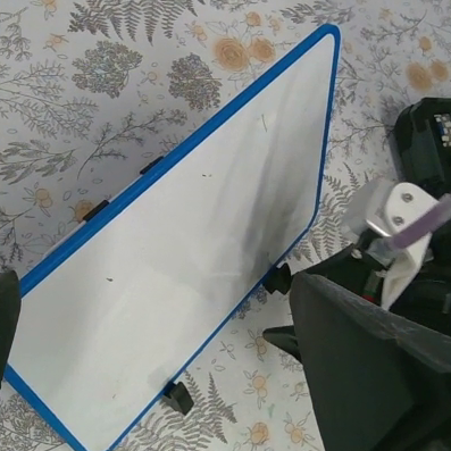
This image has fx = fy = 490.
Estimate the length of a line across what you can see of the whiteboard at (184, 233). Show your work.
Actual size ≈ 29.7 cm
Opposite edges: (31, 403), (334, 69)
Size in the image = √((334 − 31)² + (403 − 69)²) = 451 px
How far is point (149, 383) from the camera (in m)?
0.364
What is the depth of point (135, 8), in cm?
49.2
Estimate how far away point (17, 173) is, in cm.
41.7
